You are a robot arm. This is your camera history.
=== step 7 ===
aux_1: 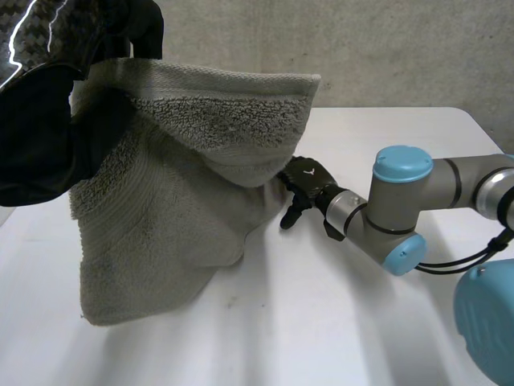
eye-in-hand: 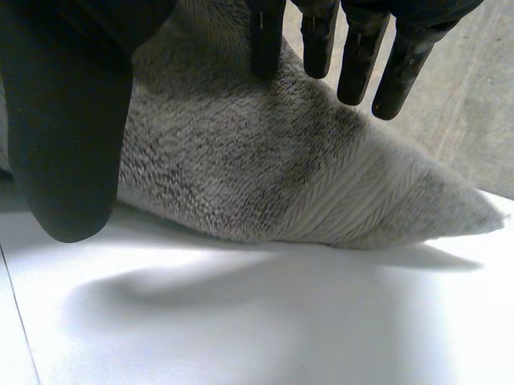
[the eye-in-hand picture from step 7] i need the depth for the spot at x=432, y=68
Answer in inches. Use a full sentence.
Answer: The spot at x=432, y=68 sits 19.4 inches from the camera.
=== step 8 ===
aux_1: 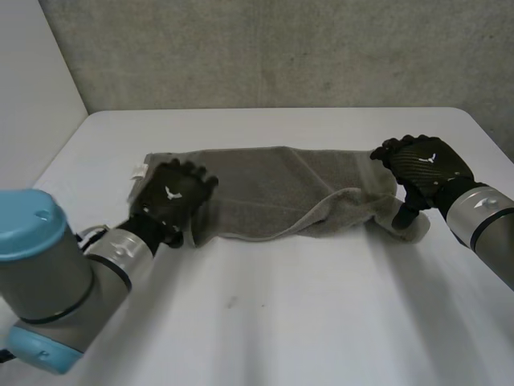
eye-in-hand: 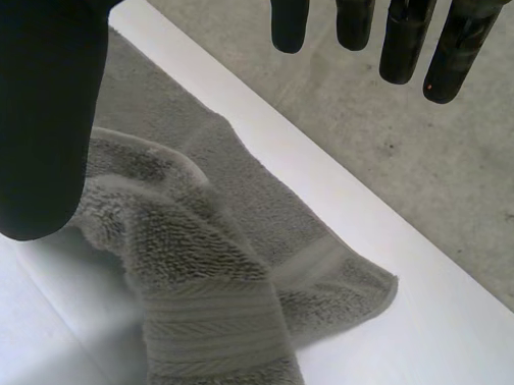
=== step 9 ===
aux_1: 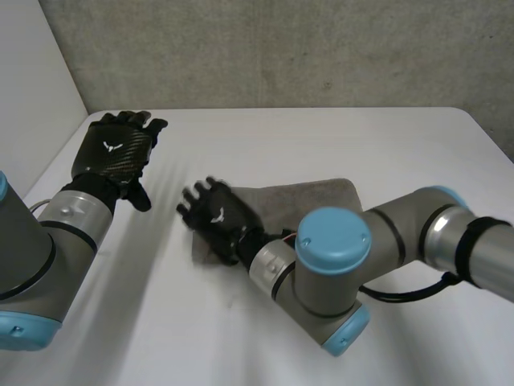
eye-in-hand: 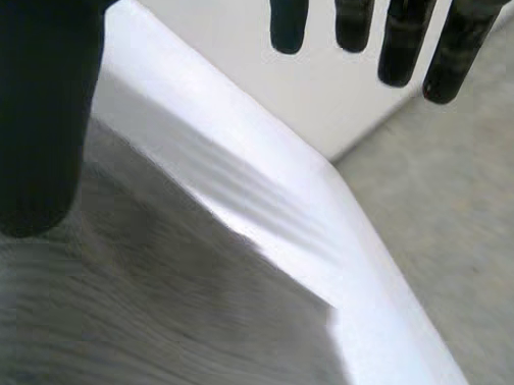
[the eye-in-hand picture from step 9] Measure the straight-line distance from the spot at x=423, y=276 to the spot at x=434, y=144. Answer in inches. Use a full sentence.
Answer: A string stretched from the spot at x=423, y=276 to the spot at x=434, y=144 would measure 9.9 inches.
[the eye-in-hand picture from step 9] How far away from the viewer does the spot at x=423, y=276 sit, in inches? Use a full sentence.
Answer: The spot at x=423, y=276 sits 25.6 inches from the camera.
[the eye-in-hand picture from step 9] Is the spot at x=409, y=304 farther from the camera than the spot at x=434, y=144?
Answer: No
